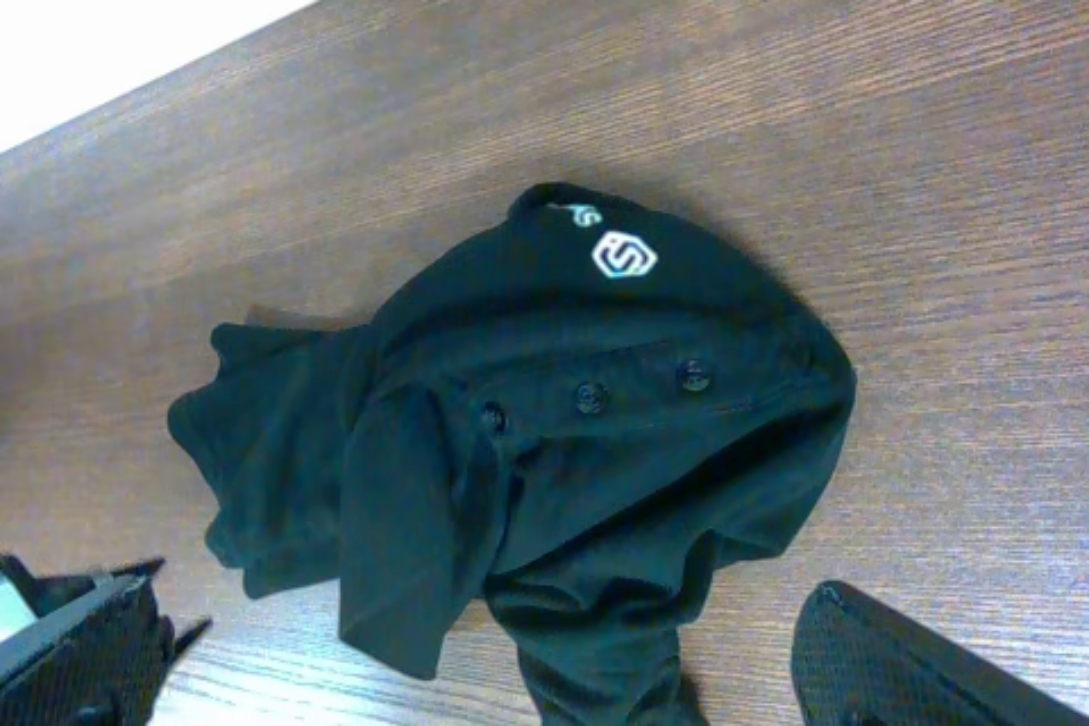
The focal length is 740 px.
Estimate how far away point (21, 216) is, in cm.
58.8
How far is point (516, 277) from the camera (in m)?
0.312
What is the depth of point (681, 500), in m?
0.290
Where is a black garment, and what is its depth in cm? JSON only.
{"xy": [547, 443], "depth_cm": 30.3}
